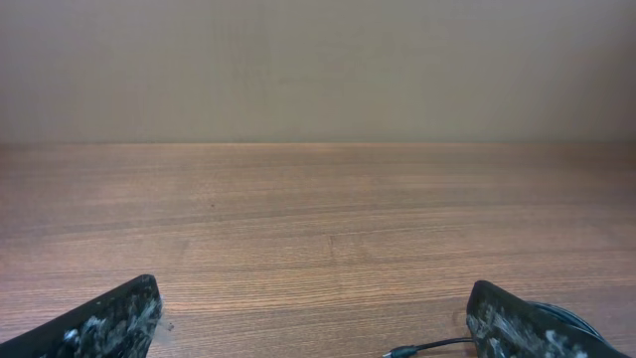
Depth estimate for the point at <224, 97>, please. 572mm
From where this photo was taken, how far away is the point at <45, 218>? 387mm
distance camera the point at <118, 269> 324mm
